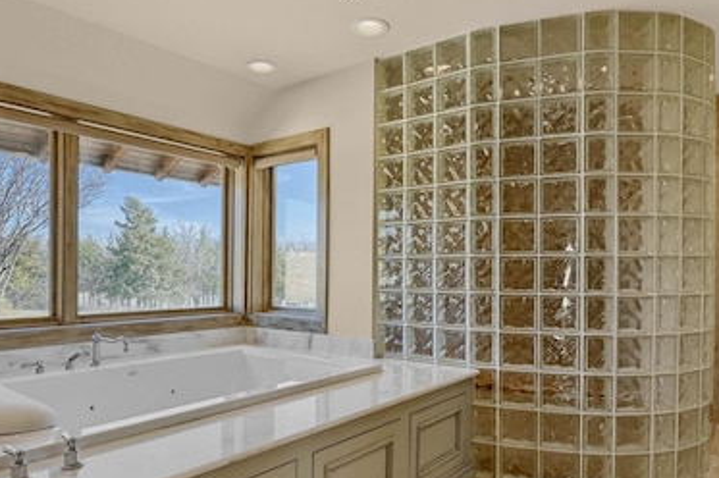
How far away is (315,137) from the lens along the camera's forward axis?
3.49 metres

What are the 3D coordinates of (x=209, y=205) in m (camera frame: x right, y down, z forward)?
(-1.04, -0.22, 3.72)

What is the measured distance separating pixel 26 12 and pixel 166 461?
2.14 meters

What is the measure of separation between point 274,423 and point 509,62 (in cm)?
210

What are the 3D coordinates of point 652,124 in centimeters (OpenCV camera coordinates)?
(139, -54, 269)

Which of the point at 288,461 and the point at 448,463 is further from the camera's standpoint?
the point at 448,463

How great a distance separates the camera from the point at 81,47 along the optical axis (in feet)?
8.84

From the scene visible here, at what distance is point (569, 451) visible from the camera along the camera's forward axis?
8.60 feet

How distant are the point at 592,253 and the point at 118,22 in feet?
8.34

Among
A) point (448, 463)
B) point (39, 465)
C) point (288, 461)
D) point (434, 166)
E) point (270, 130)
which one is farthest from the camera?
point (270, 130)

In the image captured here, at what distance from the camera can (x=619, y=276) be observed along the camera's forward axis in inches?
104

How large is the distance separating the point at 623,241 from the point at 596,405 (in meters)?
0.80

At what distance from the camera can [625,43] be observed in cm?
271

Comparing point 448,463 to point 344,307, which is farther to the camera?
point 344,307

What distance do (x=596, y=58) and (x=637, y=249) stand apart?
3.05 feet

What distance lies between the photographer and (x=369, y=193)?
10.6ft

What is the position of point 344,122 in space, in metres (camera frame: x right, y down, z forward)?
(-0.10, -0.70, 3.38)

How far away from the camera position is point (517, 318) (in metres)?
2.75

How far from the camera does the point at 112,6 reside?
251 cm

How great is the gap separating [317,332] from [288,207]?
3.02 ft

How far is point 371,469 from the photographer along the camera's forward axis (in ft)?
6.69

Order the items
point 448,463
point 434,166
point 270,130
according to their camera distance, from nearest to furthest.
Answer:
point 448,463 < point 434,166 < point 270,130

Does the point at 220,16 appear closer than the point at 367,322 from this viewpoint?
Yes
